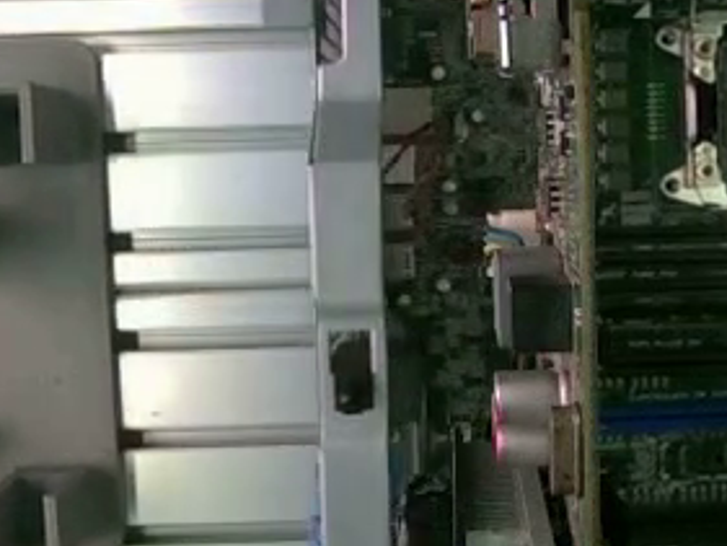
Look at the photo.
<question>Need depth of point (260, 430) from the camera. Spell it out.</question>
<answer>Seventeen inches.</answer>
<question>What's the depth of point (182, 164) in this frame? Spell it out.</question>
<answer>Sixteen inches.</answer>
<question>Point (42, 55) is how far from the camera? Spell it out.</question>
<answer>Sixteen inches.</answer>
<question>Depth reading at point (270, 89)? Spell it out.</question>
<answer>Sixteen inches.</answer>
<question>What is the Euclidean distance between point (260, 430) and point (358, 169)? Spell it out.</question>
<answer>Eight inches.</answer>
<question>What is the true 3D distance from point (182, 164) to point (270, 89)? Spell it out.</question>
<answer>Two inches.</answer>
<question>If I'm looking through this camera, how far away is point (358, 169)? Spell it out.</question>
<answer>Nine inches.</answer>
